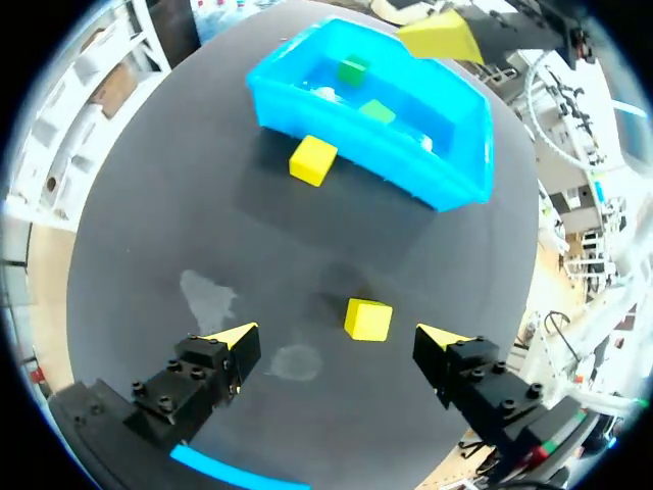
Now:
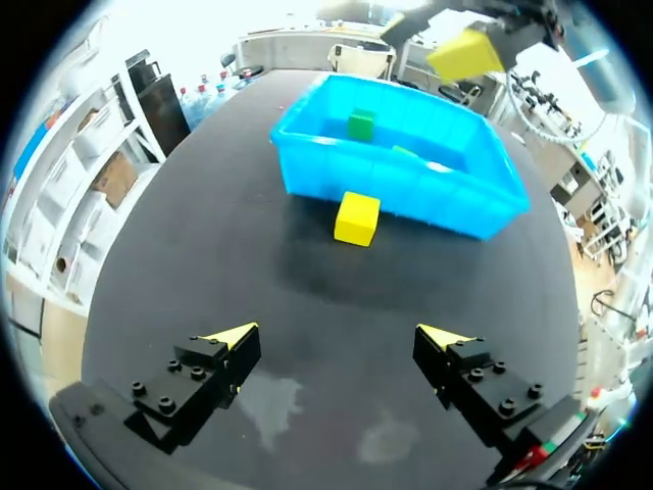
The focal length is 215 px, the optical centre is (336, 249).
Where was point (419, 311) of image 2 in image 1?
[349, 256]
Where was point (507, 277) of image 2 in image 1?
[452, 254]
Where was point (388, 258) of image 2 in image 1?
[334, 202]
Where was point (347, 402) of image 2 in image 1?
[269, 318]
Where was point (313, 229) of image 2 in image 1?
[274, 160]
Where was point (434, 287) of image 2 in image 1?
[369, 238]
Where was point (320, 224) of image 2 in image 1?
[281, 157]
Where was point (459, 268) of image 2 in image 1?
[402, 230]
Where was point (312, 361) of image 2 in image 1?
[248, 277]
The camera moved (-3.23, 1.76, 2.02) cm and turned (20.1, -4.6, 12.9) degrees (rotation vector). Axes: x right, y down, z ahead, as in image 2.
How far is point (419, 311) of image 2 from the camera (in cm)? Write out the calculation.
In image 1: (349, 256)
Lens distortion: too large to triangulate
Depth by eye ≈ 16.1 cm
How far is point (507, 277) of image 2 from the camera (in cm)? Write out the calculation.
In image 1: (452, 254)
Lens distortion: too large to triangulate
Depth by eye ≈ 18.0 cm
